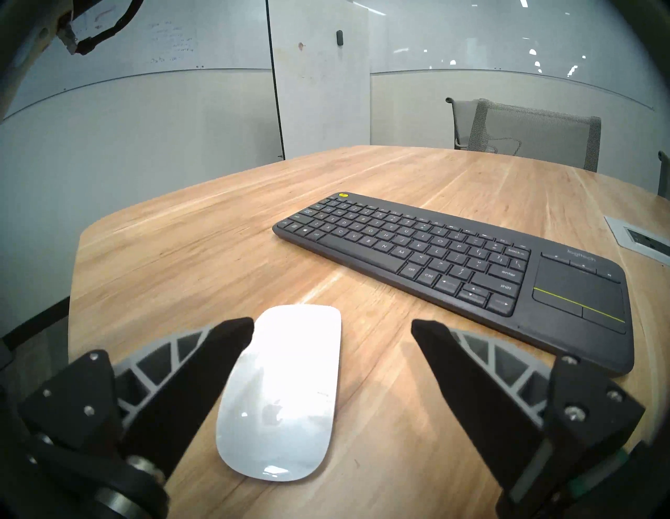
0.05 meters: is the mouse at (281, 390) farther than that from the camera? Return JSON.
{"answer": true}
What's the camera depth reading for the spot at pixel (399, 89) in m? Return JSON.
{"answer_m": 2.41}
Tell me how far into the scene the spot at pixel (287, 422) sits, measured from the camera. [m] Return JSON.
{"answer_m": 0.11}
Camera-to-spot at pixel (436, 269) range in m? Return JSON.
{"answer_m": 0.20}
